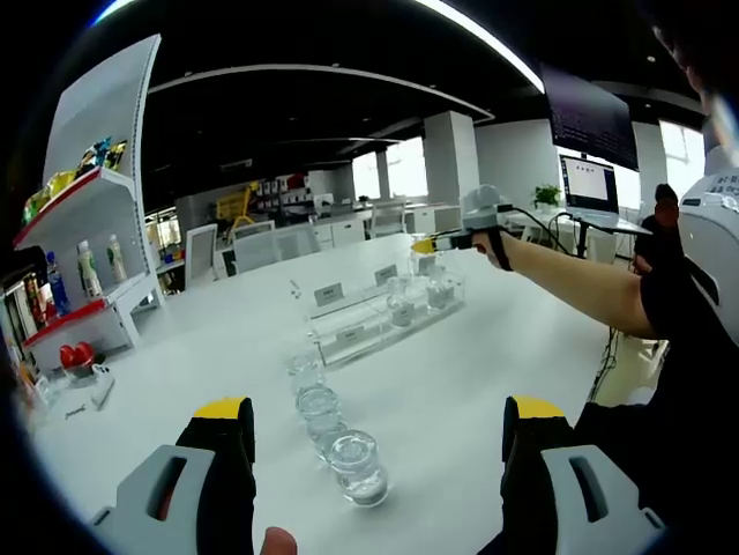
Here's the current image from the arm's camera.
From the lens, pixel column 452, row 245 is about 0.433 m away.
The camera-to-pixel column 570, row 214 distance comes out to 0.694 m.
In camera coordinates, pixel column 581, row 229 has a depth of 0.812 m.
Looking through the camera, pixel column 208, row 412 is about 0.075 m away.
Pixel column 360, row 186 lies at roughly 6.329 m from the camera.
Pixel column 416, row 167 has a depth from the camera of 5.488 m.
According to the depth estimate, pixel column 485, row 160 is 4.659 m from the camera.
